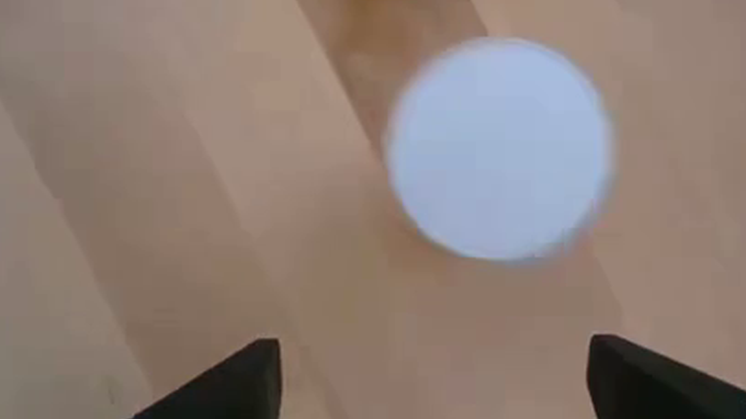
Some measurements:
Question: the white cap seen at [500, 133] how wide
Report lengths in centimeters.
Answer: About 4.9 cm across.

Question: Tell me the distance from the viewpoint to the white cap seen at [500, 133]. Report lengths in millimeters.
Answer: That's 128 mm.

